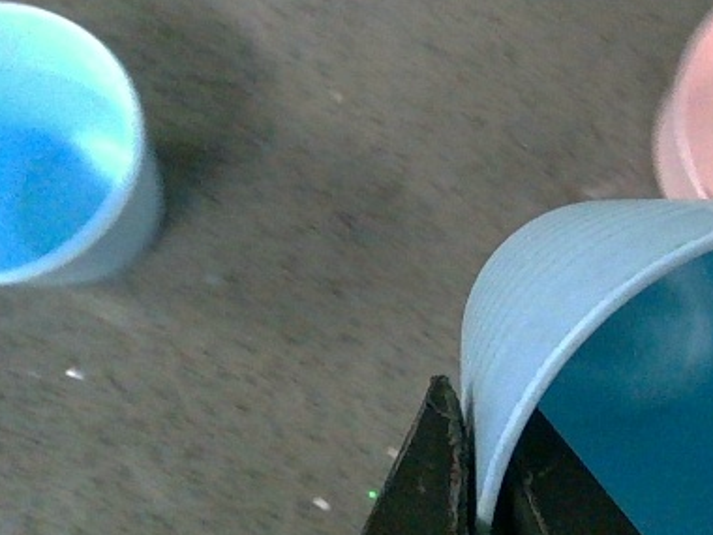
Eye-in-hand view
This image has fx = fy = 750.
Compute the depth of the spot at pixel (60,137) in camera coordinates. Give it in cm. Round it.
27

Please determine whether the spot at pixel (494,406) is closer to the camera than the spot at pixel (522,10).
yes

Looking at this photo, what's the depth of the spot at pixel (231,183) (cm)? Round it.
28

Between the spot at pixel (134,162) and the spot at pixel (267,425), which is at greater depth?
spot at pixel (267,425)

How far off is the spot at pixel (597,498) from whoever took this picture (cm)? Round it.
7

